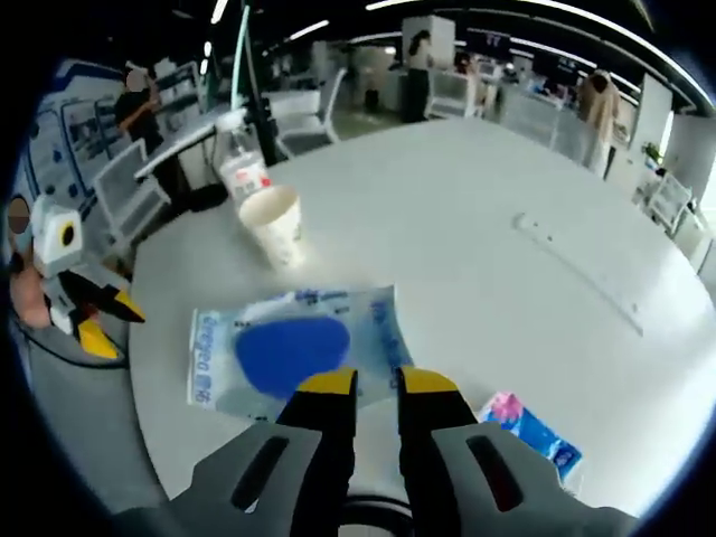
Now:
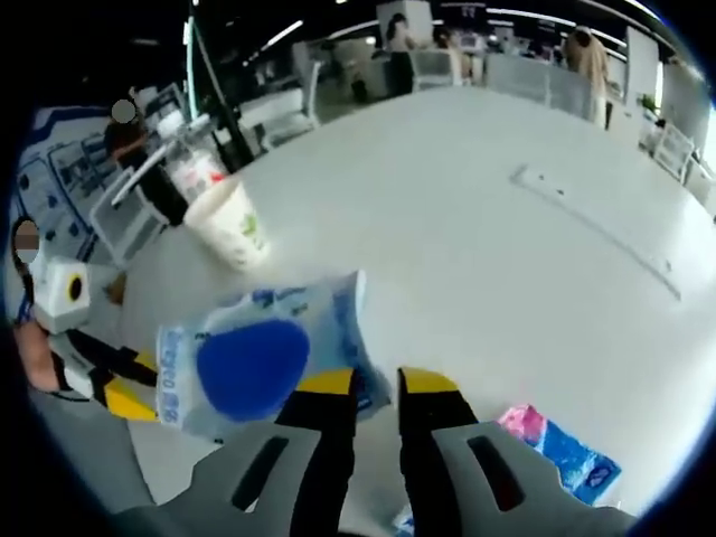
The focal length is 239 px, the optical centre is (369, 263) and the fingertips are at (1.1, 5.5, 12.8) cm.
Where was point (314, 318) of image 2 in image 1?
[355, 319]
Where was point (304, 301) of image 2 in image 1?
[346, 304]
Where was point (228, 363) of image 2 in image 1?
[270, 350]
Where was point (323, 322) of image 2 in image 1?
[362, 323]
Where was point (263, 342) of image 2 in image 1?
[309, 335]
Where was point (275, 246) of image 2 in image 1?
[312, 252]
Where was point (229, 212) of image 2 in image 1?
[287, 220]
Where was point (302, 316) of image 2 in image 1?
[344, 316]
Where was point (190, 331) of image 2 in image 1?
[229, 319]
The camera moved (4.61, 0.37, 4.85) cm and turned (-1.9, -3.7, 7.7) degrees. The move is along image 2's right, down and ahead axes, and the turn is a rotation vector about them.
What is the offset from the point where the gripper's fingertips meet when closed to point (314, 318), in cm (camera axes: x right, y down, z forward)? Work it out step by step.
In image 1: (355, 319)
Lens distortion: small
Corrected for the turn = (355, 319) rotated by (1.9, 3.7, -7.7) degrees = (377, 311)
Disparity in x = 377 - 314 = 63 px
Pixels from centre = 377 - 369 = 8 px
Depth = (focal length · move right - pixels from centre · move ahead) / disparity = (239 · 4.61 - 8 · 4.85) / 63 = (1101.79 - 38.8) / 63 = 1062.99 / 63 = 16.9 cm
Right of the camera ≈ -4.0 cm
Down from the camera ≈ 4.0 cm
Offset = (right, down, depth) - fingertips = (-4.0, 4.0, 16.9) - (1.1, 5.5, 12.8) = (-5.1, -1.5, 4.1) cm
Between the fingers? no
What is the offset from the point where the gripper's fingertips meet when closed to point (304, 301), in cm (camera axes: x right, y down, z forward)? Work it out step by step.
In image 1: (346, 304)
Lens distortion: small
Corrected for the turn = (346, 304) rotated by (1.9, 3.7, -7.7) degrees = (367, 297)
Disparity in x = 367 - 304 = 63 px
Pixels from centre = 367 - 369 = -2 px
Depth = (focal length · move right - pixels from centre · move ahead) / disparity = (239 · 4.61 - (-2) · 4.85) / 63 = (1101.79 - (-9.7)) / 63 = 1111.49 / 63 = 17.6 cm
Right of the camera ≈ -4.9 cm
Down from the camera ≈ 2.9 cm
Offset = (right, down, depth) - fingertips = (-4.9, 2.9, 17.6) - (1.1, 5.5, 12.8) = (-6.0, -2.6, 4.8) cm
Between the fingers? no
